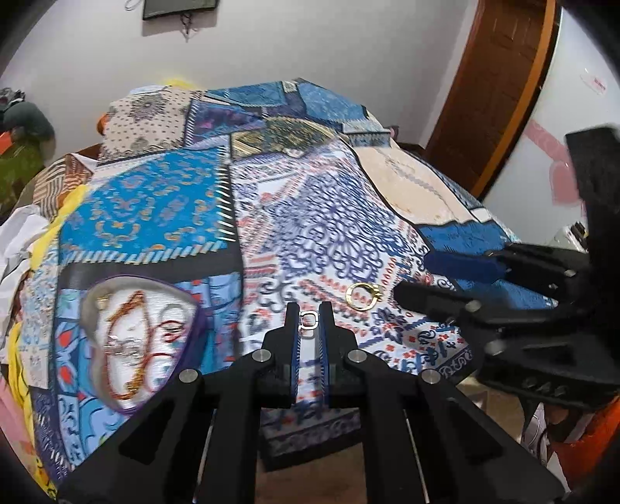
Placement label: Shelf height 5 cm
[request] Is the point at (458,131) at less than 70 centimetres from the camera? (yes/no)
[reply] no
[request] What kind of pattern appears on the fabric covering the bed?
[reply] The fabric is a patchwork of ornate floral and decorative prints.
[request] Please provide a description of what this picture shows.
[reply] A black gripper reaches over a bed covered with a patterned patchwork spread, on which there are a small container of jewelry and a gold-coloured ring-shaped item.
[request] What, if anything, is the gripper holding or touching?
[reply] A small silver-coloured ring.
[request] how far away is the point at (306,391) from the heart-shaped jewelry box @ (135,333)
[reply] 11.8 centimetres
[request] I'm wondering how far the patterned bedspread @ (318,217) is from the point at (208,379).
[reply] 14.6 centimetres
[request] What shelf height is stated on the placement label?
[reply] The placement label states a shelf height of 5 cm.
